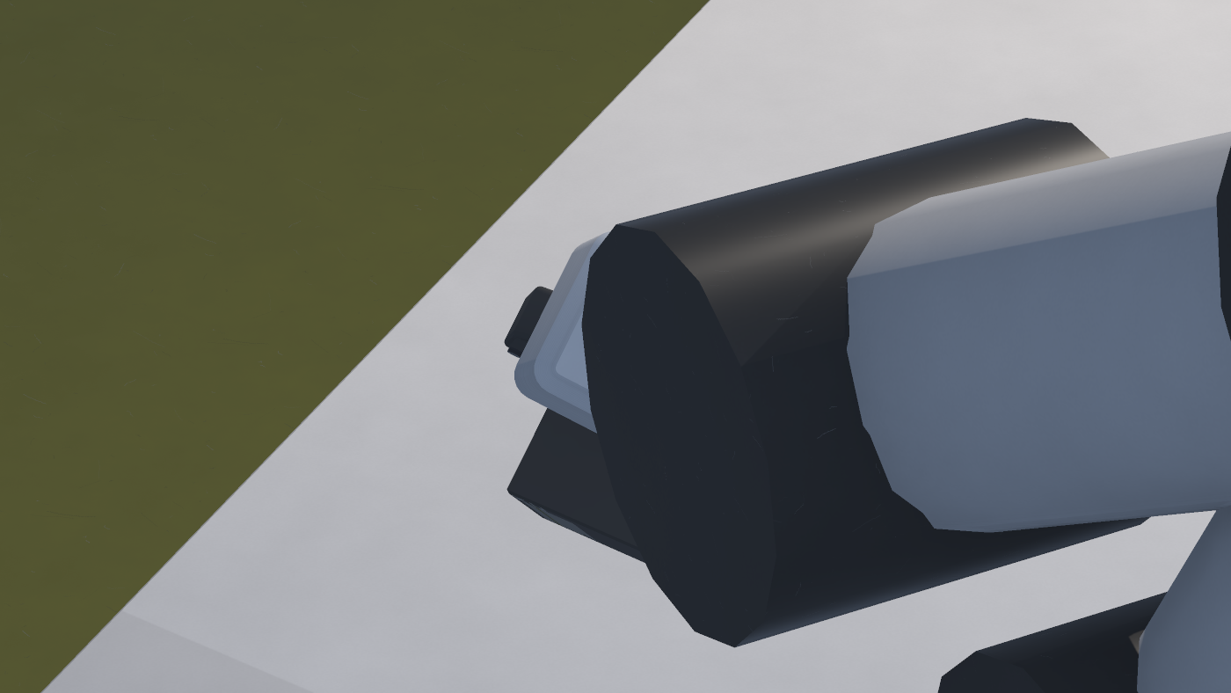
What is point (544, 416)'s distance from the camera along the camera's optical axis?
1.24 metres

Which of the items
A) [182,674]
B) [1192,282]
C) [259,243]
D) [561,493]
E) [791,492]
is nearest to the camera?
[1192,282]

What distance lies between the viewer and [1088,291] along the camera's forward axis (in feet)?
2.85

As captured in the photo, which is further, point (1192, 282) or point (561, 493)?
point (561, 493)

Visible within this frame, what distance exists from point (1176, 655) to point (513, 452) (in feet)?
1.79

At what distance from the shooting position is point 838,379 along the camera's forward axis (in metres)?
0.94

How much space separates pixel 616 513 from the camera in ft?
4.02

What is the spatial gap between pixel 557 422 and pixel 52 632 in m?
1.26

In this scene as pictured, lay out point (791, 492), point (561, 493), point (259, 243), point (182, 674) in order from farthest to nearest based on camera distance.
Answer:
1. point (259, 243)
2. point (182, 674)
3. point (561, 493)
4. point (791, 492)

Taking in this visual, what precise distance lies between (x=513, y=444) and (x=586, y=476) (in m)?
0.21

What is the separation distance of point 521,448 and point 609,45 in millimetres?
1604

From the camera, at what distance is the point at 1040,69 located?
1648mm

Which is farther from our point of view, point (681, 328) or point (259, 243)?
point (259, 243)

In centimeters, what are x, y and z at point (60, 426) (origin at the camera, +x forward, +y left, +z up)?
(263.0, 34.6, -5.0)

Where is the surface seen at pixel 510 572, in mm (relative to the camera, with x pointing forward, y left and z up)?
(1379, 34, -74)

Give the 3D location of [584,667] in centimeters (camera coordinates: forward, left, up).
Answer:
(133.8, 1.0, -10.2)

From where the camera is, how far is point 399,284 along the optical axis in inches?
108.78

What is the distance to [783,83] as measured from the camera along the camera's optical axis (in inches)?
64.55

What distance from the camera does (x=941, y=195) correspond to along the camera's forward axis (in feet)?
3.18

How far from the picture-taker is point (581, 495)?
123.1 centimetres

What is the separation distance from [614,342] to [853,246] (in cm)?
7.4

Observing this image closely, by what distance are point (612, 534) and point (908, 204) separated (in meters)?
0.28
